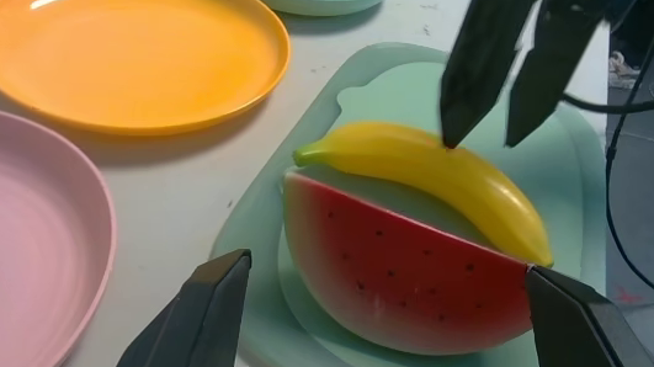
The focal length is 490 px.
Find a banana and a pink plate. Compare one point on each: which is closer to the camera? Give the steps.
Banana: pixel (389, 152), depth ~ 29.6 cm
Pink plate: pixel (33, 213), depth ~ 24.6 cm
Depths: 24.6 < 29.6
Closer to the camera: pink plate
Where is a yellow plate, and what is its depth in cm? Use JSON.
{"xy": [129, 49], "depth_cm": 34.4}
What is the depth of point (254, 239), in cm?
26.3
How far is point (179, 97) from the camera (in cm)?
32.0
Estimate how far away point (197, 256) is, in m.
0.253
